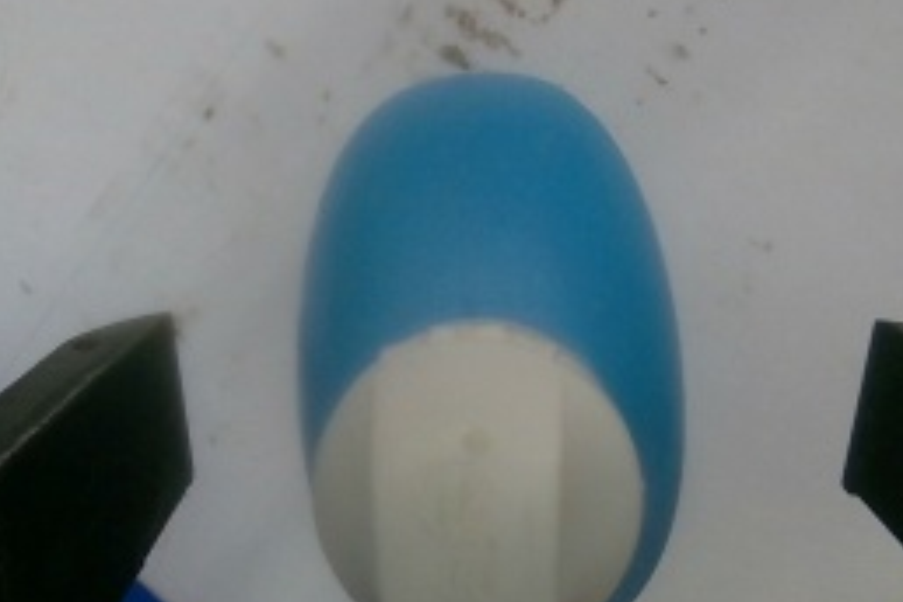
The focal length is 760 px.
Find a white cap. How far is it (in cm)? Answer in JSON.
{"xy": [474, 474], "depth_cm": 6.5}
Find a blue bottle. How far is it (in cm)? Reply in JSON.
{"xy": [495, 372], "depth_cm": 7.1}
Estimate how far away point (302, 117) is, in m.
0.258
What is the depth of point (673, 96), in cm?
24.5
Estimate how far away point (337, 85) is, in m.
0.255
